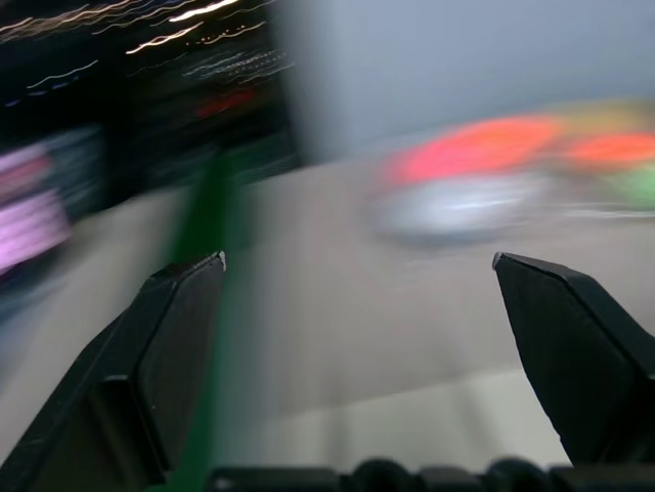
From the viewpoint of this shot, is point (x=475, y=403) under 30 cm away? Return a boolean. true
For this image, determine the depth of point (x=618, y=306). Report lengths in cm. about 6.9 cm
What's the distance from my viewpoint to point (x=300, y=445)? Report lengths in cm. about 23.7 cm
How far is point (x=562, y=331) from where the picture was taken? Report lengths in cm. about 7.5 cm
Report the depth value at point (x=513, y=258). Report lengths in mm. about 97 mm
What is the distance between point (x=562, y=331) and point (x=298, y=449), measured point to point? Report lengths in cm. about 20.0 cm
